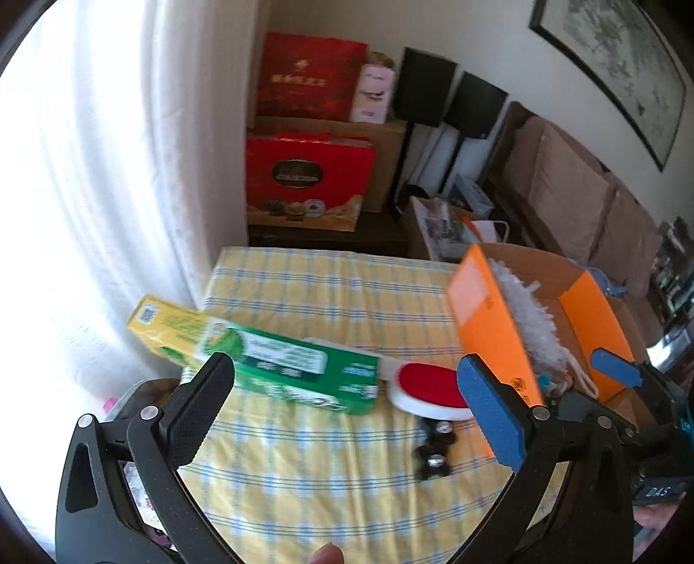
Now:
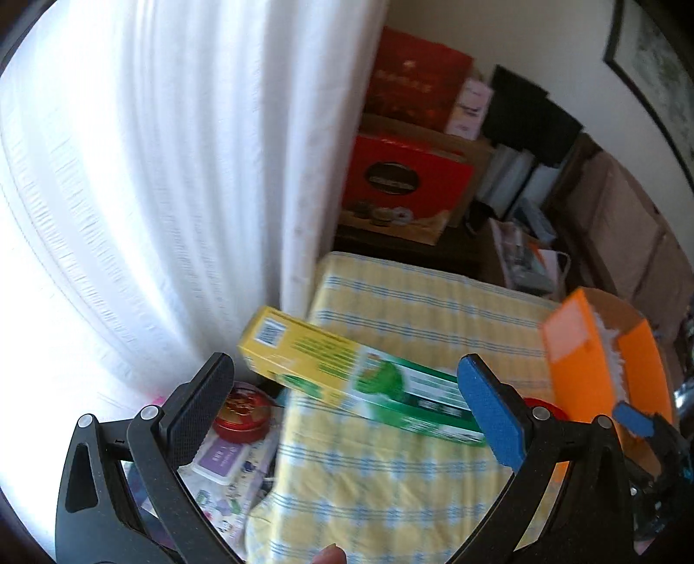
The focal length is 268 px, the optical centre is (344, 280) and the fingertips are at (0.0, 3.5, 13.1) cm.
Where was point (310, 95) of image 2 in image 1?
[156, 125]
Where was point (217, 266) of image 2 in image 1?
[129, 272]
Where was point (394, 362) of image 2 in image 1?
[239, 329]
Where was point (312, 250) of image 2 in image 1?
[196, 247]
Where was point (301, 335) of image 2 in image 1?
[168, 313]
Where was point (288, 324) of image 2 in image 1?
[160, 305]
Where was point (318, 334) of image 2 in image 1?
[180, 311]
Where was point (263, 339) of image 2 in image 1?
[143, 319]
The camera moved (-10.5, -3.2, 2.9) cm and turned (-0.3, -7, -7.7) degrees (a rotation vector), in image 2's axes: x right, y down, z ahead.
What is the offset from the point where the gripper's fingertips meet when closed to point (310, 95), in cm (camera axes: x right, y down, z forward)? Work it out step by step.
Match in image 1: (156, 125)
Lens distortion: too large to triangulate
Estimated depth ~ 15.8 cm
Right of the camera ~ -2.5 cm
Down from the camera ~ -13.3 cm
Offset = (right, down, depth) - fingertips = (-2.5, -13.3, 15.8) - (0.0, 3.5, 13.1) = (-2.5, -16.8, 2.7) cm
Between the fingers? no
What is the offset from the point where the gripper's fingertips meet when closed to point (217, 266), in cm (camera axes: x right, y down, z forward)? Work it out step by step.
Match in image 1: (129, 272)
Lens distortion: too large to triangulate
Estimated depth ~ 27.2 cm
Right of the camera ~ -14.1 cm
Down from the camera ~ -1.6 cm
Offset = (right, down, depth) - fingertips = (-14.1, -1.6, 27.2) - (0.0, 3.5, 13.1) = (-14.1, -5.1, 14.1) cm
Between the fingers? no
